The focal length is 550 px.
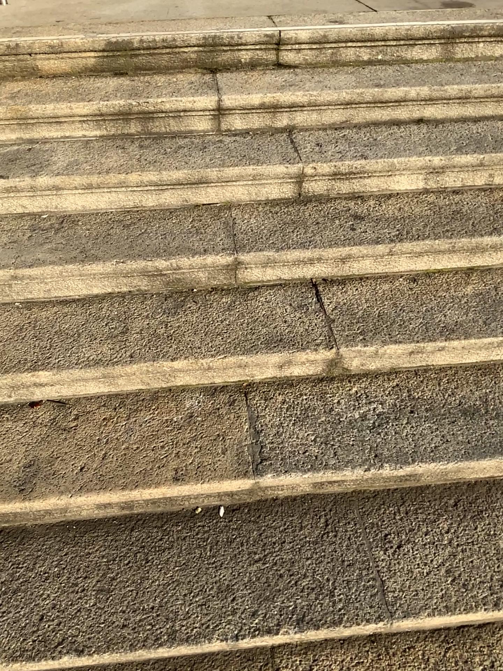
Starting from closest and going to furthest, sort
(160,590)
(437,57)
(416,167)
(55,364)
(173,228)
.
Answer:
(160,590) < (55,364) < (173,228) < (416,167) < (437,57)

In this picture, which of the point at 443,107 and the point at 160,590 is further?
the point at 443,107

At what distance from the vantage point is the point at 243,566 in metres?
1.31

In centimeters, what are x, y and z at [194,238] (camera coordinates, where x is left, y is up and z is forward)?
(18, 28, 173)

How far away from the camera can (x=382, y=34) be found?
7.14 feet

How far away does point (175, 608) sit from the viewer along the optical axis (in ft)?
4.04

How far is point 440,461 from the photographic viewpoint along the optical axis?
1.39 m

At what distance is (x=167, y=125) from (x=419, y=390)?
4.18 feet

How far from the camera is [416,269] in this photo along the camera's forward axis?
69.9 inches

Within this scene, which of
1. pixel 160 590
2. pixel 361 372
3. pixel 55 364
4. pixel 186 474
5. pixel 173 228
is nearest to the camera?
pixel 160 590

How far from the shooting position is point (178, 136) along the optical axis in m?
2.02

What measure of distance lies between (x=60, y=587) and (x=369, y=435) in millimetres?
830

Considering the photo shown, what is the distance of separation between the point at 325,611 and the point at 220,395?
61 centimetres

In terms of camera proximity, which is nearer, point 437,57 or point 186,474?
point 186,474

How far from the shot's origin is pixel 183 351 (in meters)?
1.53

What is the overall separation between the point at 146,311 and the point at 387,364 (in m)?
0.73

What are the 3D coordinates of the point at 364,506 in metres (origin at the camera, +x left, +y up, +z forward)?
(-0.30, -0.46, 1.44)

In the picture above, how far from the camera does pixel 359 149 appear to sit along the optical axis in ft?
6.27

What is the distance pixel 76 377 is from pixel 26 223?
0.63m

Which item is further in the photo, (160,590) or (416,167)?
(416,167)

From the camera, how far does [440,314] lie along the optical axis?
1639mm

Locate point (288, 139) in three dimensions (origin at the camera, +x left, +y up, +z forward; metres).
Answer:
(-0.14, 0.68, 1.99)

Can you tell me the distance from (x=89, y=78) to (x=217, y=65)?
50 cm
